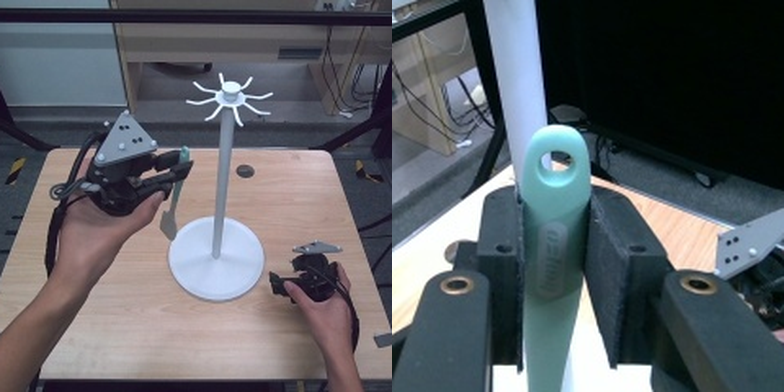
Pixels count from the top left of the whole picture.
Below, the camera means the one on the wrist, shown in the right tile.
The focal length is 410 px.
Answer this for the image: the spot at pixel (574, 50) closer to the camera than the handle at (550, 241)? No.
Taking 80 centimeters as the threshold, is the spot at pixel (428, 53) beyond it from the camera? Yes.
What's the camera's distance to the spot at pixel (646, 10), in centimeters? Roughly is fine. About 129 centimeters.
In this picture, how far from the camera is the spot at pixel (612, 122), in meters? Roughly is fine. About 1.69 meters.
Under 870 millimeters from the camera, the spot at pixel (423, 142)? No.
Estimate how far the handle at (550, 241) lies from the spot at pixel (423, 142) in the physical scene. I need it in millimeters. About 1940 millimeters.
